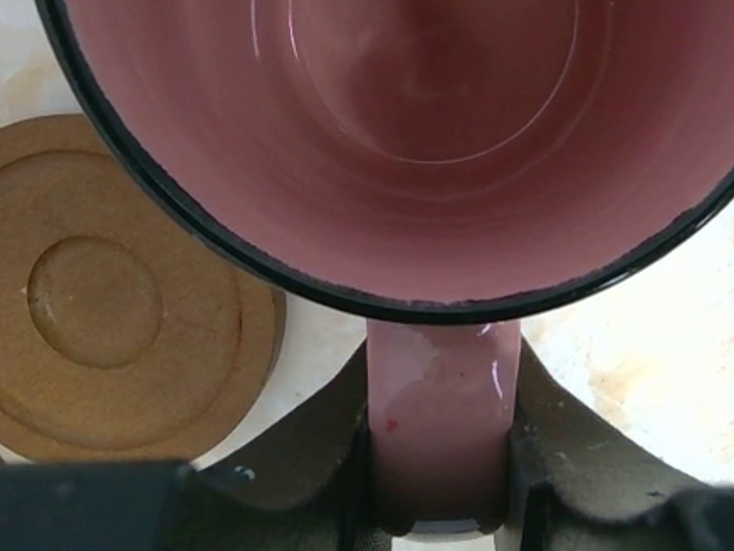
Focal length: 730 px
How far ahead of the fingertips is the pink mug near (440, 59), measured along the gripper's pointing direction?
1.7 inches forward.
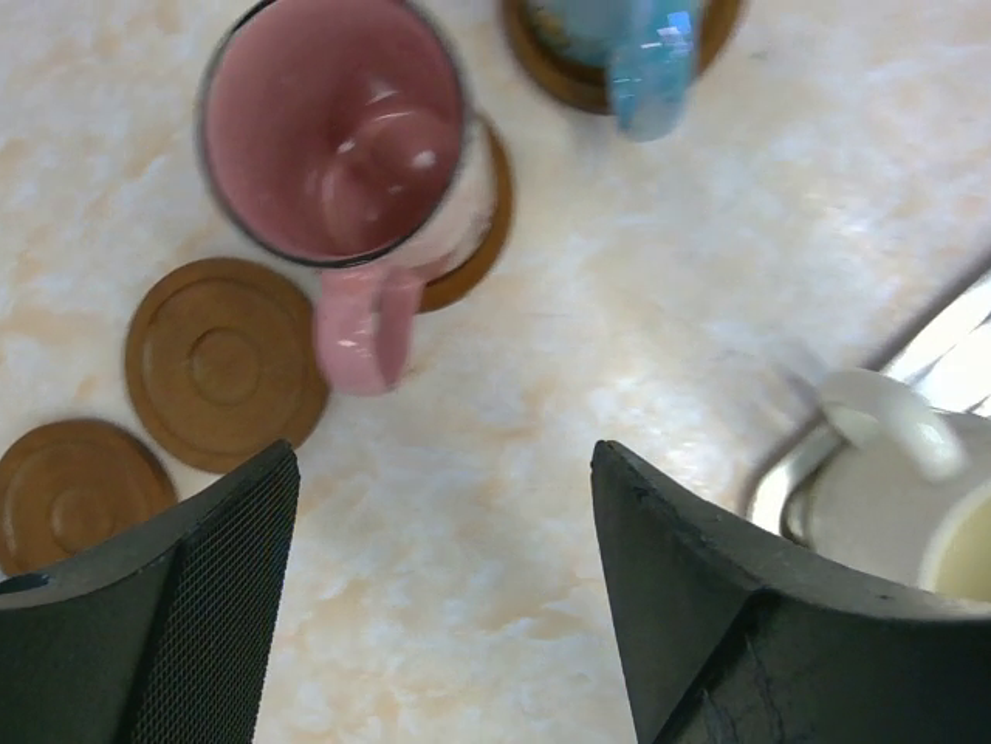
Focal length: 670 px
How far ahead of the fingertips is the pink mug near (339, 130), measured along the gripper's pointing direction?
8.1 inches forward.
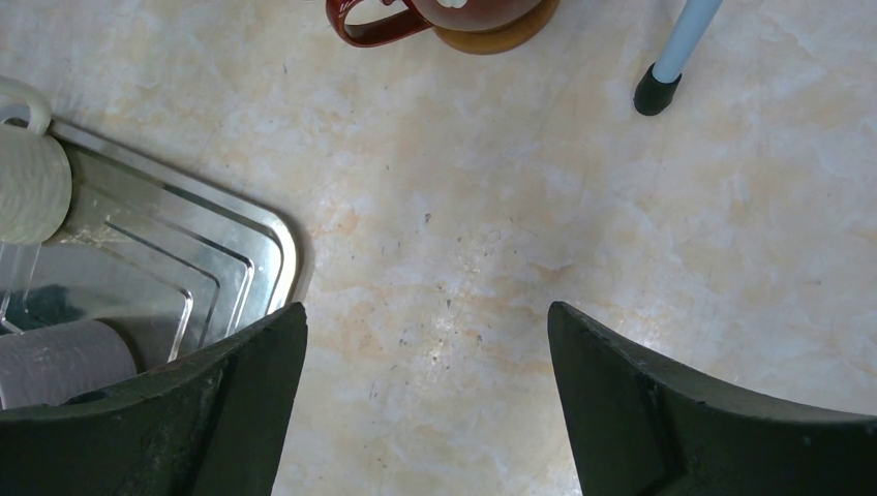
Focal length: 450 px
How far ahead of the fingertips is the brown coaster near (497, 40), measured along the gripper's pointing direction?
7.5 inches forward.
